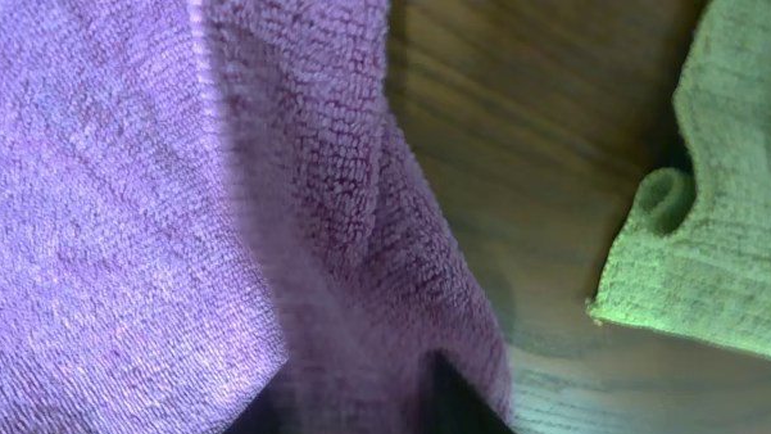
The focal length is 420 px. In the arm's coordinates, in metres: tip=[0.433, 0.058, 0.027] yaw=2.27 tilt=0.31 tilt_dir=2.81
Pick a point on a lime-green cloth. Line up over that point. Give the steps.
Lime-green cloth: pixel (689, 275)
Spot straight below the gripper: (332, 315)
Gap right in the image ≈ 0.135 m
Gap up in the image ≈ 0.001 m
Image right, in the arm's axes = (cos(yaw), sin(yaw)) = (cos(2.27), sin(2.27)) = (-0.644, 0.765)
Image up, in the arm's axes = (-sin(yaw), cos(yaw)) = (-0.765, -0.644)
Move = gap right * image right + gap up * image up = 0.135 * (-0.644, 0.765) + 0.001 * (-0.765, -0.644) = (-0.088, 0.103) m
Target = tip + move = (0.433, 0.058) + (-0.088, 0.103) = (0.345, 0.161) m
Distance to move = sqrt((-0.088)^2 + 0.103^2) = 0.135 m
Lined up before moving (within 0.02 m)? 0.135 >= 0.02, so no
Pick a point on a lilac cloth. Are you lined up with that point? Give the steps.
Lilac cloth: pixel (202, 230)
Spot straight below the gripper: (332, 315)
Gap right in the image ≈ -0.034 m
Gap up in the image ≈ 0.030 m
Image right, in the arm's axes = (cos(yaw), sin(yaw)) = (cos(2.27), sin(2.27)) = (-0.644, 0.765)
Image up, in the arm's axes = (-sin(yaw), cos(yaw)) = (-0.765, -0.644)
Move = gap right * image right + gap up * image up = -0.034 * (-0.644, 0.765) + 0.030 * (-0.765, -0.644) = (-0.001, -0.045) m
Target = tip + move = (0.433, 0.058) + (-0.001, -0.045) = (0.432, 0.013) m
Distance to move = sqrt((-0.001)^2 + (-0.045)^2) = 0.045 m
Lined up (within 0.02 m)? 0.045 >= 0.02, so no
